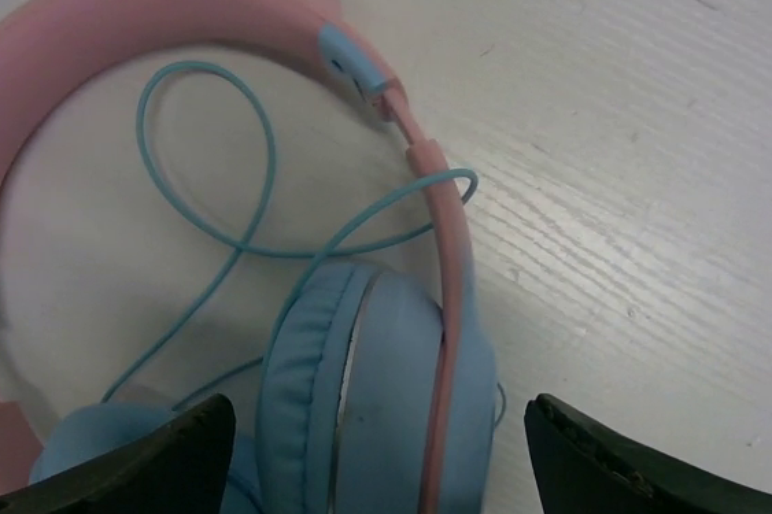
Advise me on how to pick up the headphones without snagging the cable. Grip the headband gently, clear of the cable.
My fingers vs the headband seen at <107, 30>: how far apart, left to right in cm? Left: 8.4 cm.
Give the along-axis distance from the fingertip plane to the headband seen at <107, 30>. In cm, please. About 9.6 cm.
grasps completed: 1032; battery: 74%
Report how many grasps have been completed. 1032 grasps have been completed.
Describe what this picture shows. A pair of pink and blue headphones with a thin blue cable lies on a pale wood-grain surface, with two dark gripper fingers at the bottom edge.
